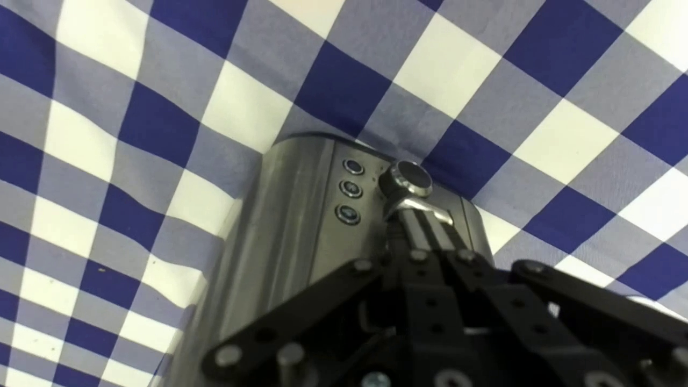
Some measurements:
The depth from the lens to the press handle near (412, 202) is 18.4 cm.
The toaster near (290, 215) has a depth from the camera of 17.3 cm.
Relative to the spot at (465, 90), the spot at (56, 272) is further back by 10.6 cm.
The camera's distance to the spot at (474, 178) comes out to 25.2 cm.
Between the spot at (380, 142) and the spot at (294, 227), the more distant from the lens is the spot at (380, 142).
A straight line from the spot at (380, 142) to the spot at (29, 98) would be 22.0 cm long.
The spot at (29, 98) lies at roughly 24.5 cm from the camera.
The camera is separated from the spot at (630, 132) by 23.0 cm.
